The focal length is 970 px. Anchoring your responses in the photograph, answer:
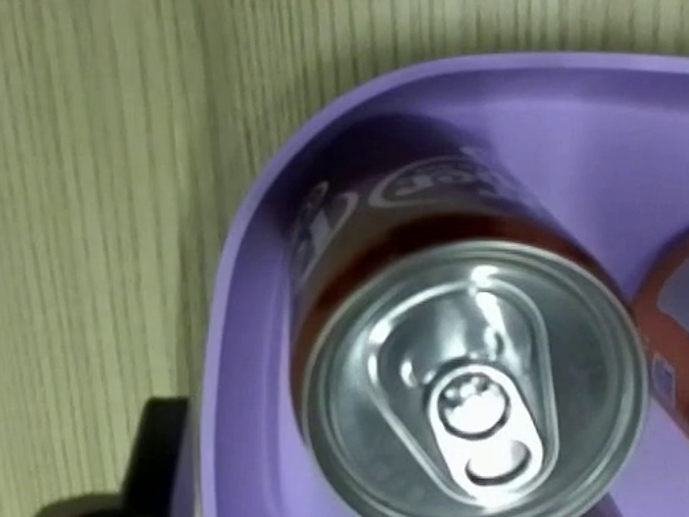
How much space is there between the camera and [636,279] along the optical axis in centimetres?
26.2

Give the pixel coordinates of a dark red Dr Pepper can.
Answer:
(474, 399)

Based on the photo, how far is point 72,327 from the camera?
0.257m

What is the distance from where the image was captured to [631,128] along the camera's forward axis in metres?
0.249

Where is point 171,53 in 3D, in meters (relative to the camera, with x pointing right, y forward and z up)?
(-0.042, 0.236, 0.050)

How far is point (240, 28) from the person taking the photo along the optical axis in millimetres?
236

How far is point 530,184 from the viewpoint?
25.2 centimetres

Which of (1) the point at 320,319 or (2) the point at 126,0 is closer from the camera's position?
(1) the point at 320,319

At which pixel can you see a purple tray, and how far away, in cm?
[620,68], 21.7 cm

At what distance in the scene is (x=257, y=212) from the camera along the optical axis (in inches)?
8.63

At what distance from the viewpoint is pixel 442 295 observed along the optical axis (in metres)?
0.155

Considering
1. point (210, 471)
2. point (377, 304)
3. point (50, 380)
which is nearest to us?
point (377, 304)

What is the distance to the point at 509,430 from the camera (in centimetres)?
15.6

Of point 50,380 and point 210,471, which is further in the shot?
point 50,380

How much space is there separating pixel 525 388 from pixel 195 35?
0.126 m

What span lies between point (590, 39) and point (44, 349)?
162 millimetres

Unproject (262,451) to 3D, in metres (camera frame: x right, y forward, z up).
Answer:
(-0.023, 0.267, -0.054)

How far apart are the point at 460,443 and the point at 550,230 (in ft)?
0.127

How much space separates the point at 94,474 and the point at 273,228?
9.6cm
